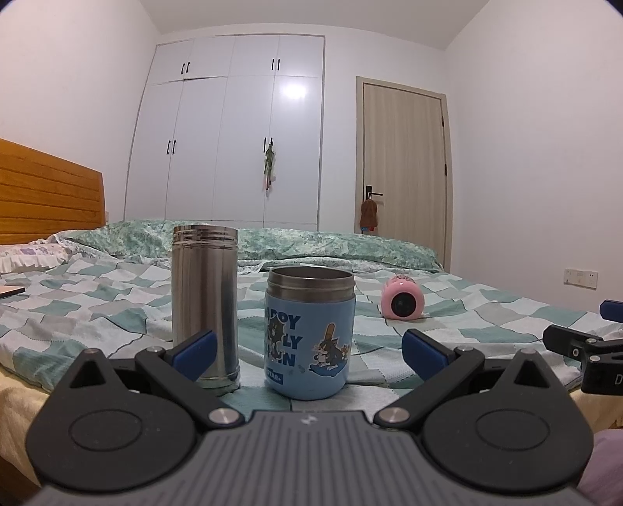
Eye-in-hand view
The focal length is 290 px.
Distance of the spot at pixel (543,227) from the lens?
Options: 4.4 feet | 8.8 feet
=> 4.4 feet
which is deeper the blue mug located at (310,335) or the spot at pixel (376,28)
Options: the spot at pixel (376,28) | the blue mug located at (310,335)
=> the spot at pixel (376,28)
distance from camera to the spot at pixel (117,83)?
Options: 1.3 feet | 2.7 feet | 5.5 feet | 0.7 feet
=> 5.5 feet
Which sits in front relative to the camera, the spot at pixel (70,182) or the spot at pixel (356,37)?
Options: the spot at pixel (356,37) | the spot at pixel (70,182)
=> the spot at pixel (70,182)
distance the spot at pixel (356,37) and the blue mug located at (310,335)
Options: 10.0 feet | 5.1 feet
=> 10.0 feet
